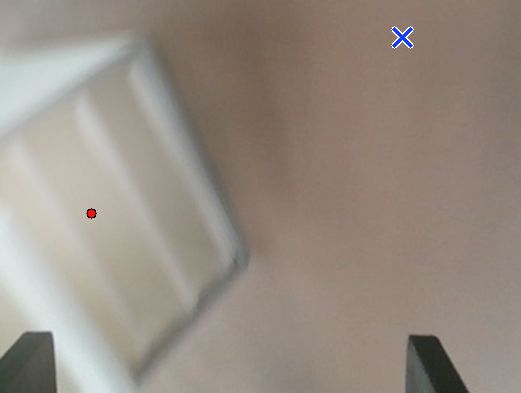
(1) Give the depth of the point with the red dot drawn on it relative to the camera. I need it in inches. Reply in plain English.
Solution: Estimated at 21.4in.
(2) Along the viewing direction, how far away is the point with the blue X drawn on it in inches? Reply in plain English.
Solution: It's about 14.4in away.
